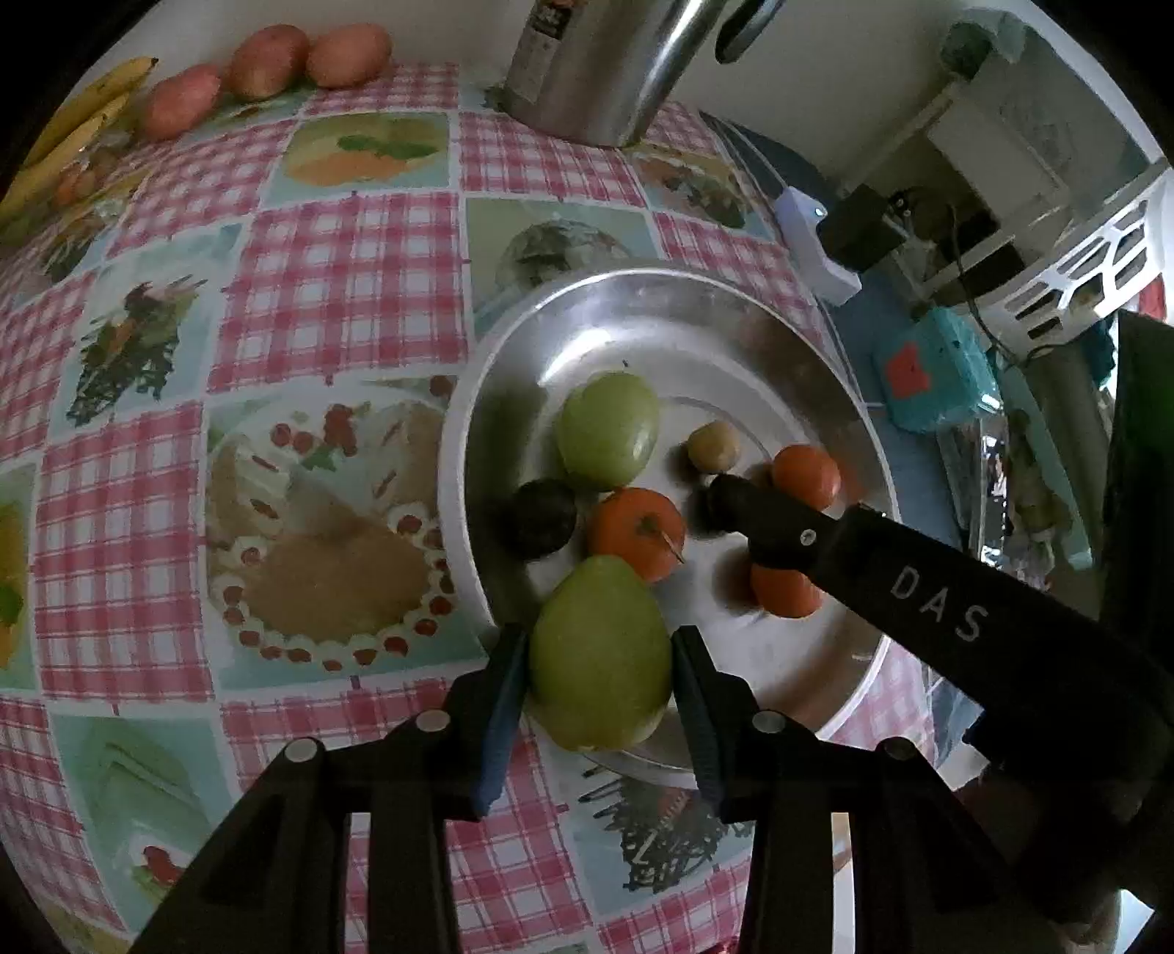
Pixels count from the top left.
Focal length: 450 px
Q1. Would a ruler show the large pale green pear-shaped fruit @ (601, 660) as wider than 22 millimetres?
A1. yes

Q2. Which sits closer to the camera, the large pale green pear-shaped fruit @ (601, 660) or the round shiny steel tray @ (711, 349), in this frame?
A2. the large pale green pear-shaped fruit

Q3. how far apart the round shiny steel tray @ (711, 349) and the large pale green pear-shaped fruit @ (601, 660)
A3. 18.6 centimetres

